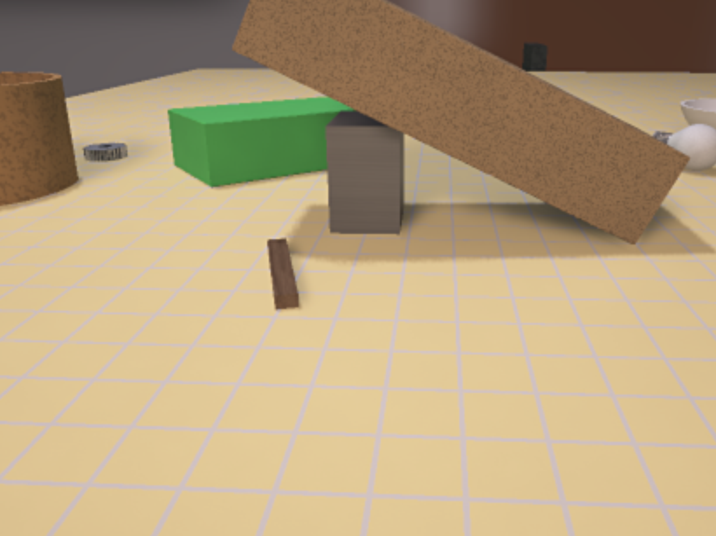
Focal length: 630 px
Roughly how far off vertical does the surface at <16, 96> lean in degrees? 0°.
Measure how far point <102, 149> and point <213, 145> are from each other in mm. 127 mm.
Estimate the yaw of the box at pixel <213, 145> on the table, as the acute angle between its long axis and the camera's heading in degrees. 59°.
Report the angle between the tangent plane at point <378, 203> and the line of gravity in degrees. 0°.
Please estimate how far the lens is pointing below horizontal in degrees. 22°.
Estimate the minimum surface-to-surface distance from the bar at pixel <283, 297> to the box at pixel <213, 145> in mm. 123 mm.
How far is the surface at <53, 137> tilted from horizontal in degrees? 90°.
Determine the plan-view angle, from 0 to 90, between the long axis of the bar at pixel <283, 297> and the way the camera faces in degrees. 9°.
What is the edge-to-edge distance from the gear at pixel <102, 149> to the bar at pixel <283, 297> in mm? 237 mm.
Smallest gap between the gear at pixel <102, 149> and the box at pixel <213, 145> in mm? 51 mm.
